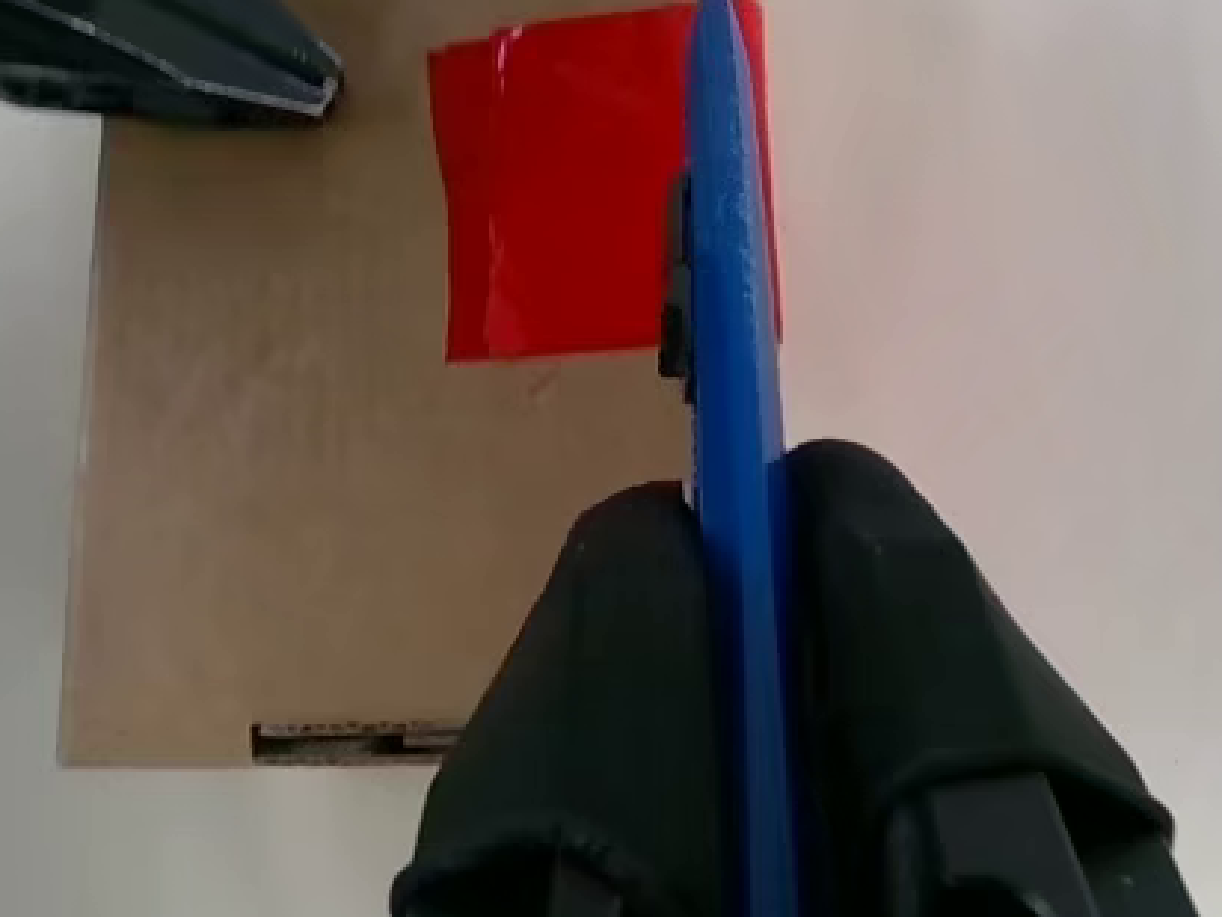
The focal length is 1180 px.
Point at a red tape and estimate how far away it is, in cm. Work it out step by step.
Pixel: (562, 111)
Opposite edges: (559, 21), (579, 352)
Apparent size = √((579 - 559)² + (352 - 21)²) = 332 px
Real size ≈ 4.1 cm
Depth = focal length · real size / apparent size = 1180 · 4.1 / 332 = 14.6 cm
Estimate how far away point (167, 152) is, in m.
0.150
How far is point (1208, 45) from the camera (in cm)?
19.6
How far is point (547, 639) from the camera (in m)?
0.069
